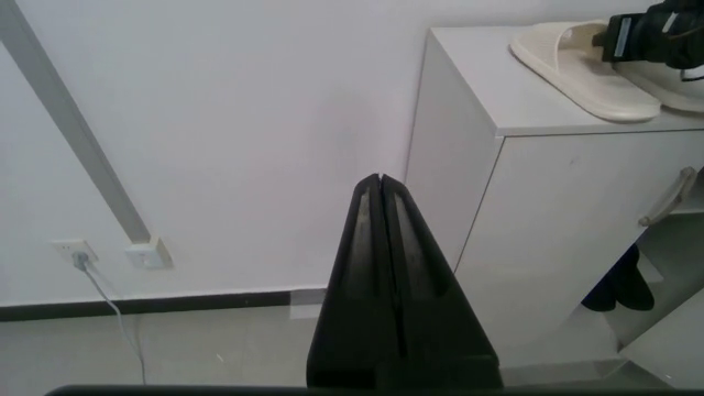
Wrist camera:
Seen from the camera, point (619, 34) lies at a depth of thirty-three centimetres.
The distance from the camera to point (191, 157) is sixty-one centimetres.
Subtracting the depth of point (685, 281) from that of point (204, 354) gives twenty-five centimetres.
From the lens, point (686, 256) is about sixty-two centimetres away.
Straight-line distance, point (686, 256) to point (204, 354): one hundred centimetres.
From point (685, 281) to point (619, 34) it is fifty-three centimetres.
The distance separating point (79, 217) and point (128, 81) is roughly thirty-four centimetres.
